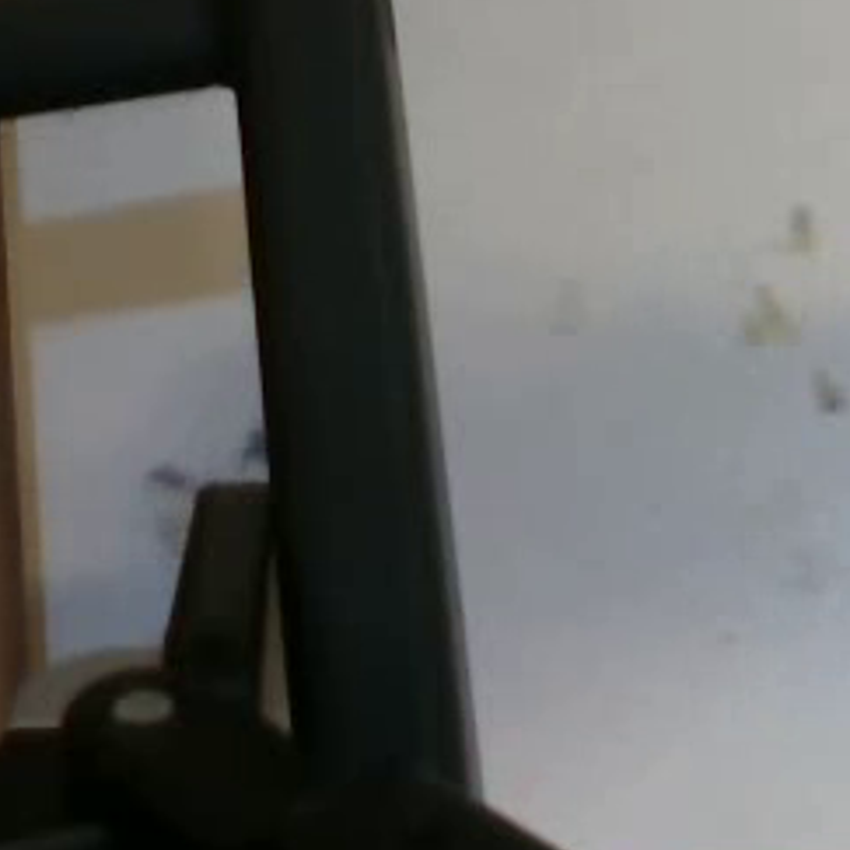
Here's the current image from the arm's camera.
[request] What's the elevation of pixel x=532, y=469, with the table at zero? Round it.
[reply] 0 in
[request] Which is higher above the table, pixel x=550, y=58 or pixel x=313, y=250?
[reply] Pixel x=313, y=250
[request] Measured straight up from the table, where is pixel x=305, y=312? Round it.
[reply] 3 in
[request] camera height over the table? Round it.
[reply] 10 in
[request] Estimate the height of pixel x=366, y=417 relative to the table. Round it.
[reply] 3 in
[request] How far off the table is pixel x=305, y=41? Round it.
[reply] 3 in
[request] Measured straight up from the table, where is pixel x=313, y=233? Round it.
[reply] 3 in
